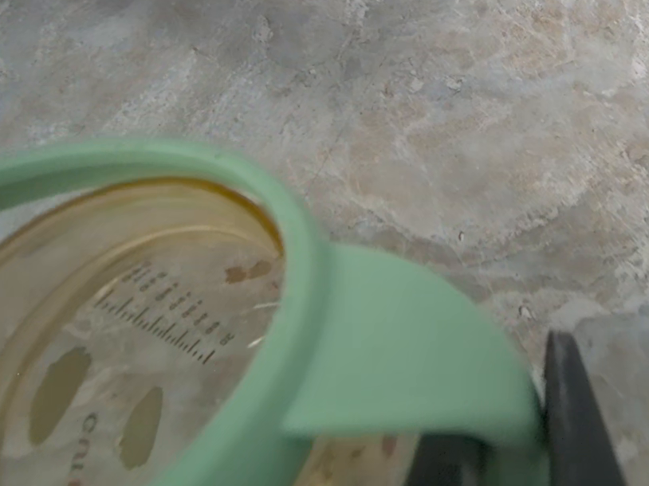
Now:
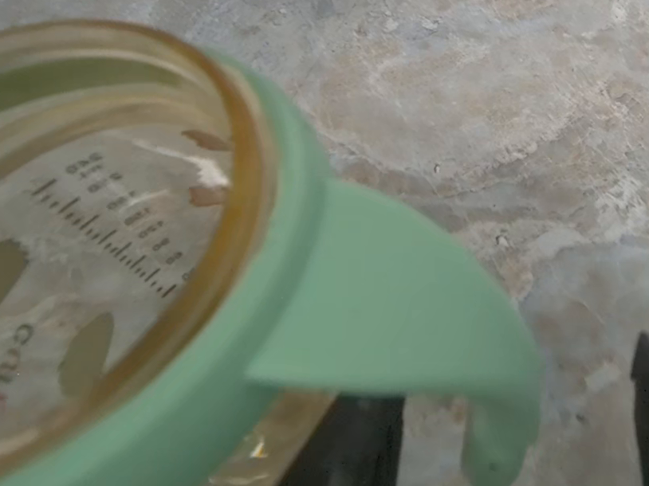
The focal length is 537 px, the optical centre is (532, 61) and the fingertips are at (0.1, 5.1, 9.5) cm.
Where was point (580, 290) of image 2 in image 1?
[599, 363]
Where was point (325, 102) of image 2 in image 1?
[354, 167]
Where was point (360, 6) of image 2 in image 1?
[386, 66]
